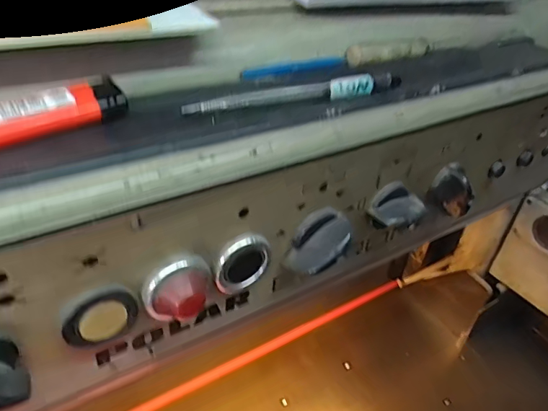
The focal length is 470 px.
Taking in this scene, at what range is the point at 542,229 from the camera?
2.162 ft

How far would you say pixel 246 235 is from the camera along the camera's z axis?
245mm

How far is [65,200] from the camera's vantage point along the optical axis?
18.2 centimetres

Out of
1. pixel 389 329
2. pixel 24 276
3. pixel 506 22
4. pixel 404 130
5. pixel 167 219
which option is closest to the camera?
pixel 24 276

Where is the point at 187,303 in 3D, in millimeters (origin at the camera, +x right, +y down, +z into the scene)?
(-41, 47, 222)

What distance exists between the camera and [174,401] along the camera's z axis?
2.032 ft

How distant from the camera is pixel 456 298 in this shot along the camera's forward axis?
0.765 m

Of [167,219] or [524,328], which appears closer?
[167,219]

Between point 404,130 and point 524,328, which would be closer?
point 404,130

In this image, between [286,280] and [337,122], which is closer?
[337,122]

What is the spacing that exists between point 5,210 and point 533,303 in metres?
0.739

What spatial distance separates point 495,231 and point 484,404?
25.0 centimetres

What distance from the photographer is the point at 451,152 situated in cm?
32.7

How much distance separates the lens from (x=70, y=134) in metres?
0.210

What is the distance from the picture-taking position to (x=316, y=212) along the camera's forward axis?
0.879 ft

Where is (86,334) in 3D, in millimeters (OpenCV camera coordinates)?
(-83, 58, 210)

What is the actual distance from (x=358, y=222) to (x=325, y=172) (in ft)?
0.203

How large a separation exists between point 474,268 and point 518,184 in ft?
1.217

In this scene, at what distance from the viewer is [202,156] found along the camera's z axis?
21.3 cm

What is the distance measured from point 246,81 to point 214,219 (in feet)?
0.316

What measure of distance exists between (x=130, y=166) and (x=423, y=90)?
7.54 inches

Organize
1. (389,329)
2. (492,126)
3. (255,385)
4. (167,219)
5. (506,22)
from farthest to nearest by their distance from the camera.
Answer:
1. (389,329)
2. (255,385)
3. (506,22)
4. (492,126)
5. (167,219)

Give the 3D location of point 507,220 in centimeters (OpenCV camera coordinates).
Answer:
(34.0, 2.2, 68.7)
